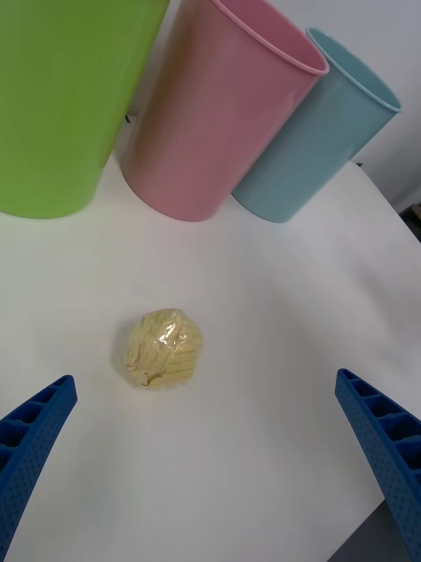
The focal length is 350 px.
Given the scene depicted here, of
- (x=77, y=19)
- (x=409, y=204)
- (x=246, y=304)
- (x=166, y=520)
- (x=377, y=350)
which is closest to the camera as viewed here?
(x=77, y=19)

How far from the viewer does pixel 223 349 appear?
0.370 metres

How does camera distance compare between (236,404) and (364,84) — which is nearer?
(236,404)

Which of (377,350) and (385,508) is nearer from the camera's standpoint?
(385,508)

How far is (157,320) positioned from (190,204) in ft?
0.653

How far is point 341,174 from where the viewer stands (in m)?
0.854

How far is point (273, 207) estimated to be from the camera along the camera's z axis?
21.25 inches

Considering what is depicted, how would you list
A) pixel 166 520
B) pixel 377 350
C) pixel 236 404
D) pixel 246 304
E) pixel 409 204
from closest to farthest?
pixel 166 520, pixel 236 404, pixel 246 304, pixel 377 350, pixel 409 204

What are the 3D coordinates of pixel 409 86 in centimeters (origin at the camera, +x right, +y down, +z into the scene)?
(44.9, -43.9, 78.7)

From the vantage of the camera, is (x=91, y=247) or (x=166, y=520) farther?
(x=91, y=247)

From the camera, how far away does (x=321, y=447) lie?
36.5cm

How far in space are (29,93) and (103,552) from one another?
0.321 m

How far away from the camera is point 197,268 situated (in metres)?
0.421

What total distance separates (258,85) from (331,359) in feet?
1.078

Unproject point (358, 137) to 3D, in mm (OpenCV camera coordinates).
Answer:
(191, -185, 449)

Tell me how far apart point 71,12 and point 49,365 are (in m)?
0.243

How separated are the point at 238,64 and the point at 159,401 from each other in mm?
306

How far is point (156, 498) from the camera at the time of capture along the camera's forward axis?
263 millimetres

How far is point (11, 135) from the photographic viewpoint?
0.272 metres

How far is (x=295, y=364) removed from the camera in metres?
0.411

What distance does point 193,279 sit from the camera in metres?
0.407

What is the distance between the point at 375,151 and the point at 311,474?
35.43 inches

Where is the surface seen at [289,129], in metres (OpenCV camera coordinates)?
(0.102, -0.196, 0.452)
